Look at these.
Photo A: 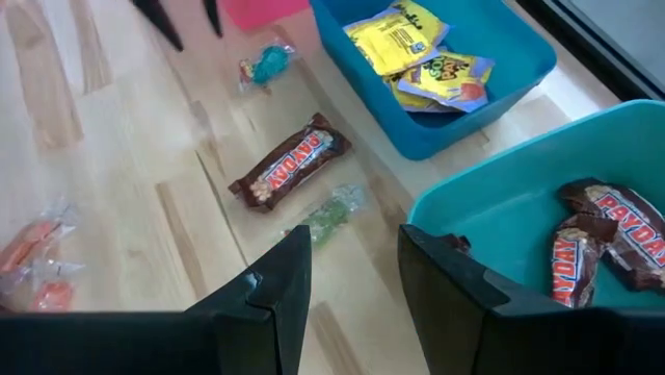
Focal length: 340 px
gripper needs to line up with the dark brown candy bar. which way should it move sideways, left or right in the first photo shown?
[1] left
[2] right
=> 2
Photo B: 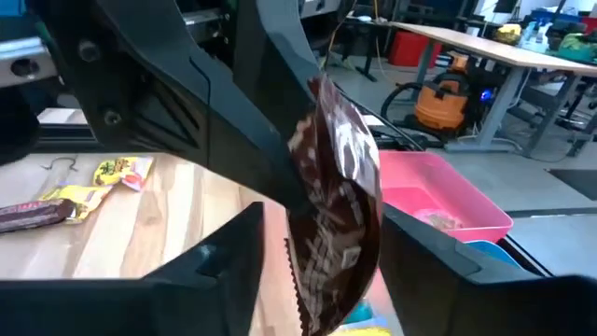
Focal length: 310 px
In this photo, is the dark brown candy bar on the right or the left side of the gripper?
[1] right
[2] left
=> 2
